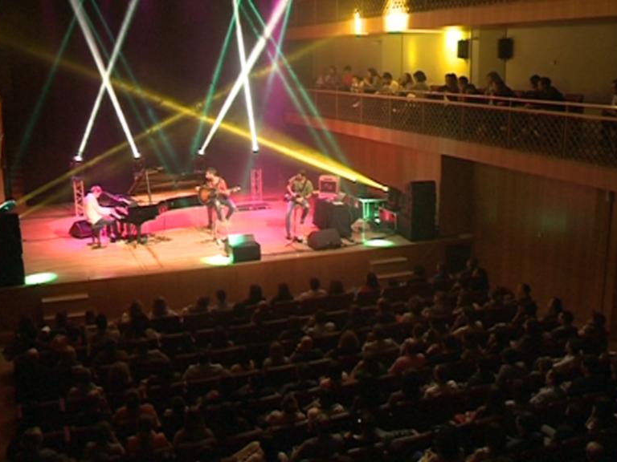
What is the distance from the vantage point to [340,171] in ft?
72.0

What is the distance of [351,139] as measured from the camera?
2171 centimetres

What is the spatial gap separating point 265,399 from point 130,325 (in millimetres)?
3055

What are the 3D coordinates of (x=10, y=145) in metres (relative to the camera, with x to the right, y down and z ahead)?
(-7.84, -2.25, 19.63)

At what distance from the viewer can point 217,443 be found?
672 cm

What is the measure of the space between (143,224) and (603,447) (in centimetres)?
1206

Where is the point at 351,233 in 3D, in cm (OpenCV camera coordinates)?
(96, 4, 1659)

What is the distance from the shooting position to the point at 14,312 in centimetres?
1309

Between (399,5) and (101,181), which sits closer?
(399,5)

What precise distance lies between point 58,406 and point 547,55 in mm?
12131

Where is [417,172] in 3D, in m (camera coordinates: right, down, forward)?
(2.59, -1.40, 17.72)

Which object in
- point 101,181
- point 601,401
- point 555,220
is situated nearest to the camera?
point 601,401

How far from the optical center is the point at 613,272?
12.4m

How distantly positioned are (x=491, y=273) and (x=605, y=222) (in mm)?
3881

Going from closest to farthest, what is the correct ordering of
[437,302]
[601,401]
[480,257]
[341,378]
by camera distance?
[601,401] < [341,378] < [437,302] < [480,257]

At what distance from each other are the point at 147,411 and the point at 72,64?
14661mm

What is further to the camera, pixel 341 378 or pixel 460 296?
pixel 460 296

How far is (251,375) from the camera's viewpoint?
8442mm

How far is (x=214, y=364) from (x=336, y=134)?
14.1 m

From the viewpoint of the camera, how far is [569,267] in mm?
13667

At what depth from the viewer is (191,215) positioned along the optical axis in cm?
1772

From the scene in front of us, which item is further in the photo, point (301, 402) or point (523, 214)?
point (523, 214)

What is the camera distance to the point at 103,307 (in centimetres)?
1356
